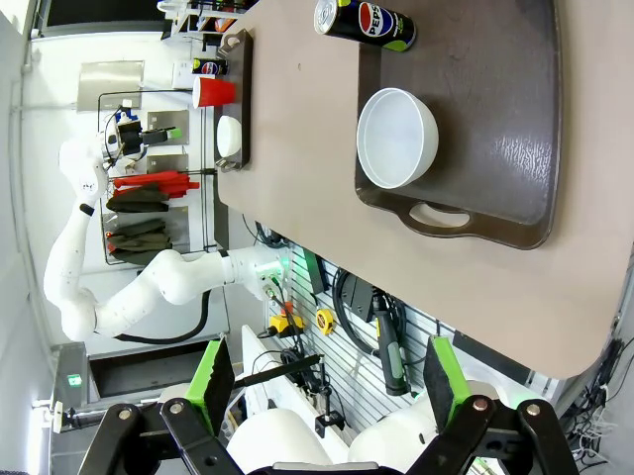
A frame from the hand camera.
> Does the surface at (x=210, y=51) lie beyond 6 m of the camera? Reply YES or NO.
NO
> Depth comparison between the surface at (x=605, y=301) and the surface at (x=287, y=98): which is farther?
the surface at (x=287, y=98)
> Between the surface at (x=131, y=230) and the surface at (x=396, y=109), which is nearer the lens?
the surface at (x=396, y=109)
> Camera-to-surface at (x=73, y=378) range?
about 3.37 m
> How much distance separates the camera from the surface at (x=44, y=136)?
about 2.86 m
